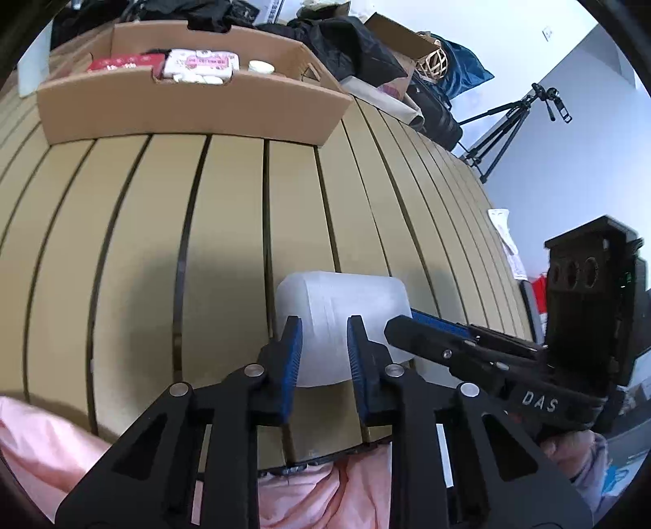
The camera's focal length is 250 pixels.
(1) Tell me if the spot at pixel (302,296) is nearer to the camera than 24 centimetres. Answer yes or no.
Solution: yes
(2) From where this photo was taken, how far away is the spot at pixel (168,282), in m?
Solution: Maybe 0.13 metres.
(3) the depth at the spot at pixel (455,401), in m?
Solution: About 0.06 metres.
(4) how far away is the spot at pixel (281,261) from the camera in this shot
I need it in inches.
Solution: Its depth is about 7 inches.
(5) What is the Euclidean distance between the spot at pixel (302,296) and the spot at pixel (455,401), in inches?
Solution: It's about 3 inches.
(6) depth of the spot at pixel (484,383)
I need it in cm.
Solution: Estimated at 8 centimetres.
